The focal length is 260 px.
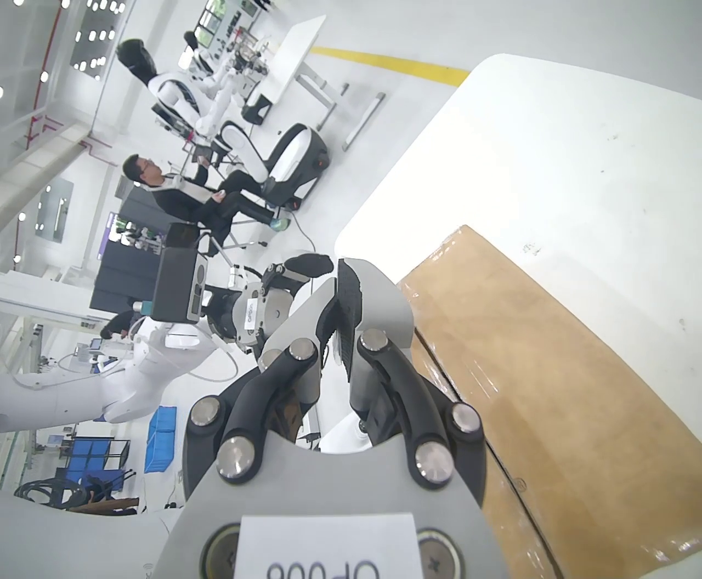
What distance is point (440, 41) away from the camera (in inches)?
61.59

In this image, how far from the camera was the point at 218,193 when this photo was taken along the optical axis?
6.717 ft

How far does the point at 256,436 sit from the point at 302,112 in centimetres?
332.4

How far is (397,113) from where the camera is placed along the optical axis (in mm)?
1678

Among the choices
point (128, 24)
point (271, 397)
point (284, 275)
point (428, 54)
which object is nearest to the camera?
point (271, 397)

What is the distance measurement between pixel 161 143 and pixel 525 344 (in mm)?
7341

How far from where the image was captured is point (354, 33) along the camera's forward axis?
2.474m

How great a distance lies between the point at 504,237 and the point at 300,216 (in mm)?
1958

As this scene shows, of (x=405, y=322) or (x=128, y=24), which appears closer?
(x=405, y=322)

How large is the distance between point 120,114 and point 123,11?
186.3 centimetres

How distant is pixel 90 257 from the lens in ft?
17.093

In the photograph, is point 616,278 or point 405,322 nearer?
point 405,322

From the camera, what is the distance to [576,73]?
0.382m

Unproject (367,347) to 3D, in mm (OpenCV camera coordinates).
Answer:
(9, 22, 85)

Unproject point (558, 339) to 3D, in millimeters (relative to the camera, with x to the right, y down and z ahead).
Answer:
(178, 47, 204)

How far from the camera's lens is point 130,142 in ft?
17.919

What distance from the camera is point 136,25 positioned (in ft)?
14.221

